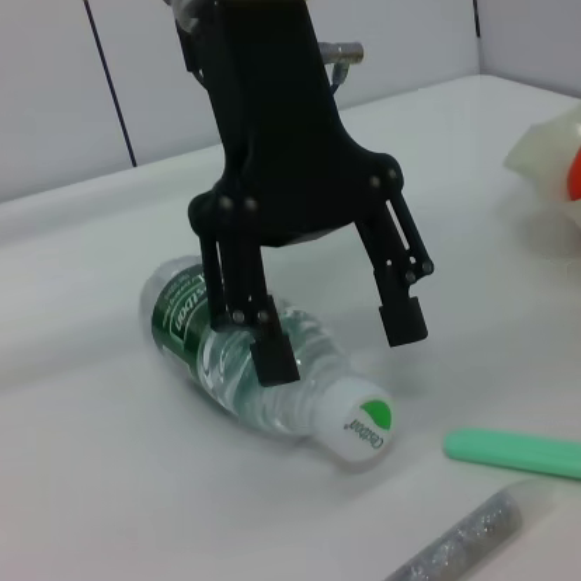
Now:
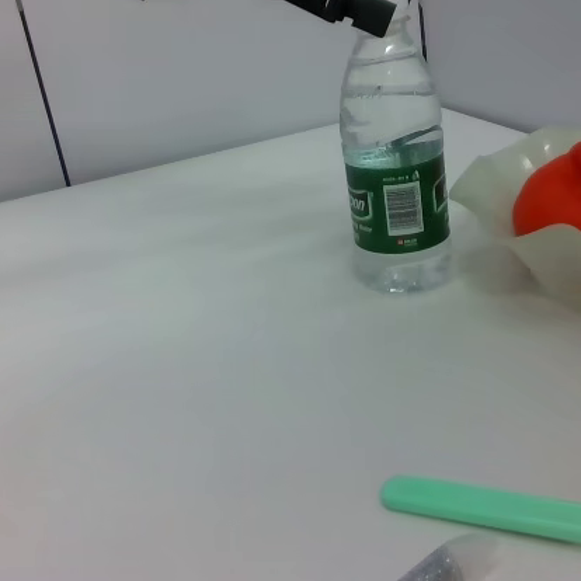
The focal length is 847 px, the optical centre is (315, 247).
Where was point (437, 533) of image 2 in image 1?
[497, 480]
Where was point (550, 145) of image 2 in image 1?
out of view
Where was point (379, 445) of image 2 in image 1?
[441, 401]
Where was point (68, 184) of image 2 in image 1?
[134, 164]
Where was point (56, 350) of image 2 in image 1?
[135, 320]
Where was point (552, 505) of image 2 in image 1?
out of view
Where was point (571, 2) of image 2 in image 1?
out of view
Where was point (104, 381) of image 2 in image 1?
hidden
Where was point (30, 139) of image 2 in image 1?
[97, 123]
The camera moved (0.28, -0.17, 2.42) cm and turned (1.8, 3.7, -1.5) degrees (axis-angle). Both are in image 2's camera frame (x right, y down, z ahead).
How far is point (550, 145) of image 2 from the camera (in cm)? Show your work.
In image 1: out of view, so can't triangulate
Depth by eye ≈ 58.0 cm
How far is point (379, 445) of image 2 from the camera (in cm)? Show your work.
In image 1: (441, 401)
Lens distortion: small
Corrected for the turn = (441, 401) rotated by (-1.8, -3.7, 1.5) degrees = (382, 430)
Shift in y = 430 - 445 = -15 px
Pixels from centre = 430 - 247 = 183 px
Depth = (focal length · move down - pixels from centre · move ahead) / shift = (847 · (-0.17) - 183 · 2.42) / (-15) = (-143.99 - 442.86) / (-15) = -586.85 / (-15) = 39.1 cm
